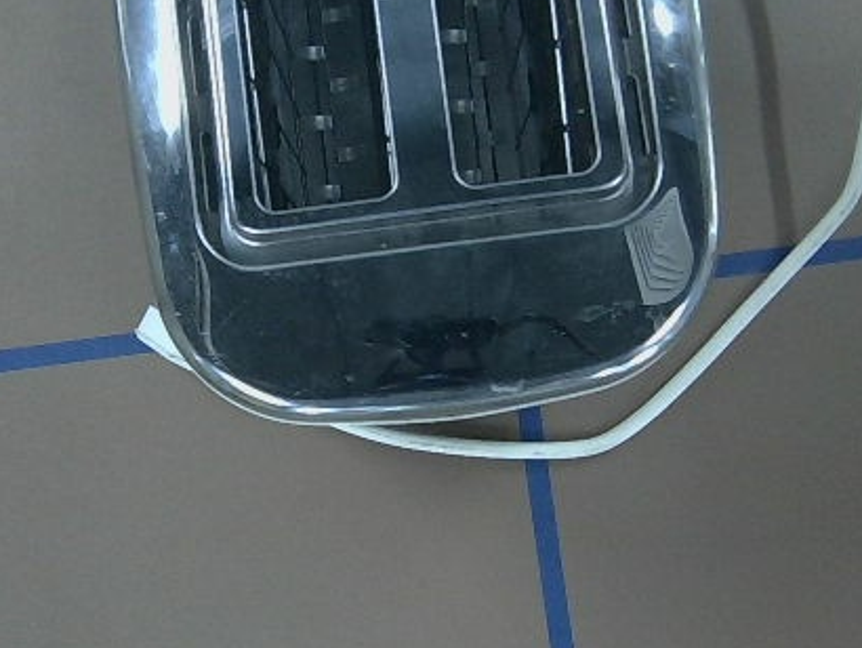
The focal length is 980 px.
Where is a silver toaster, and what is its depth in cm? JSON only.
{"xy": [406, 108], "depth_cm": 25.6}
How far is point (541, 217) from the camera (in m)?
0.251
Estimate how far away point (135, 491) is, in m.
0.439
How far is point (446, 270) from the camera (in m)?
0.251
